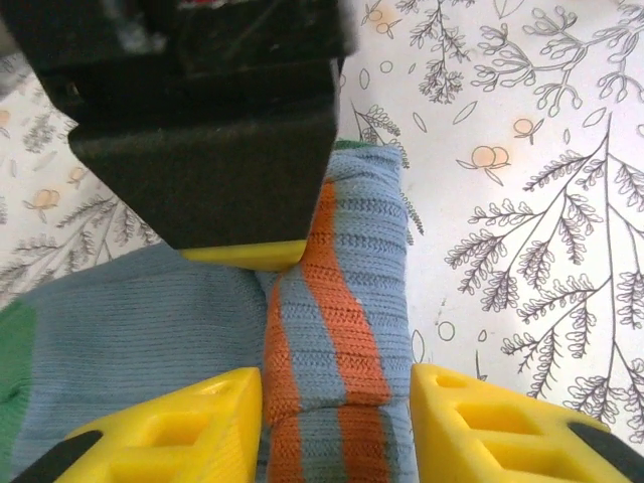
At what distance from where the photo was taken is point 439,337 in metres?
0.134

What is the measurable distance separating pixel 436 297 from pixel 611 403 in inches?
2.36

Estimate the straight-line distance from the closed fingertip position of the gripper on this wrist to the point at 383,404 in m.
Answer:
0.015

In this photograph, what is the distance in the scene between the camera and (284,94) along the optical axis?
2.79 inches

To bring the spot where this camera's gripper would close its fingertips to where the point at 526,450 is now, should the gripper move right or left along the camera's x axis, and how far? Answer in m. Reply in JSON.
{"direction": "right", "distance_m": 0.028}

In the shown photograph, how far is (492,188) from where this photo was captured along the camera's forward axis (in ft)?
0.485

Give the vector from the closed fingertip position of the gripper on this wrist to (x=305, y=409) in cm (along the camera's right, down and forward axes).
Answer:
(-0.7, 0.6, 0.1)

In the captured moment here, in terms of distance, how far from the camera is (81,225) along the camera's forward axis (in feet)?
0.587

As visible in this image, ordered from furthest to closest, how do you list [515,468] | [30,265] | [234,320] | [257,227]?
1. [30,265]
2. [234,320]
3. [257,227]
4. [515,468]

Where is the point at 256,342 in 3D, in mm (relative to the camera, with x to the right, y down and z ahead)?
(-24, 34, 134)

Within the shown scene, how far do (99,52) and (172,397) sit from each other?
61mm

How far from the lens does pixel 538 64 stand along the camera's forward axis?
0.530 feet

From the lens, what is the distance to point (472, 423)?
0.236 ft

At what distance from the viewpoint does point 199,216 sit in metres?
0.092

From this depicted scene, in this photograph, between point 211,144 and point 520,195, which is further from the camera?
point 520,195

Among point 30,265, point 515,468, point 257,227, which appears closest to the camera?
point 515,468

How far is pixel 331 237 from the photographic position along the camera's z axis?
11.0cm

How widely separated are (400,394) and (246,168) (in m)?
0.069

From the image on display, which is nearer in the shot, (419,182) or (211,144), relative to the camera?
(211,144)

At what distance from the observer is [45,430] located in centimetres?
13.7

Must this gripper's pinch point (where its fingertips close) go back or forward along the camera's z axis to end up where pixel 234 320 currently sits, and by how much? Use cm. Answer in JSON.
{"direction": "forward", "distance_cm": 4.5}

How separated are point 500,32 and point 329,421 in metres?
0.173

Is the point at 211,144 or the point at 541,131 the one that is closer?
the point at 211,144

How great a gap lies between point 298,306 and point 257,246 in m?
0.019

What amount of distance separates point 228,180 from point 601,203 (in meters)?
0.131

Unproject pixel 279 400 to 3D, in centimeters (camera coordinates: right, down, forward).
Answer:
(-1.1, 3.9, 9.6)

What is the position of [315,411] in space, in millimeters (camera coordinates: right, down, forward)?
(-2, 41, 95)
